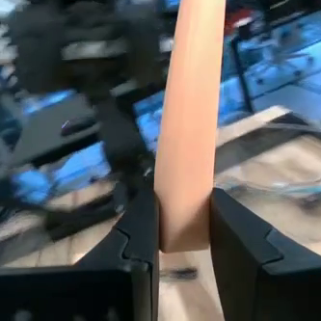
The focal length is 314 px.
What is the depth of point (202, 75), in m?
0.102
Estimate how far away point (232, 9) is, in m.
2.522
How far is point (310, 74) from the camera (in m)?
3.207
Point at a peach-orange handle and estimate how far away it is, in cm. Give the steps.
Location: (190, 110)
Edges: (163, 111), (217, 114)
Apparent size = sqrt((217 - 163)^2 + (114 - 111)^2) = 54 px
Physical size: about 1.8 cm
Depth = focal length * physical size / apparent size = 314 * 1.8 / 54 = 10.5 cm
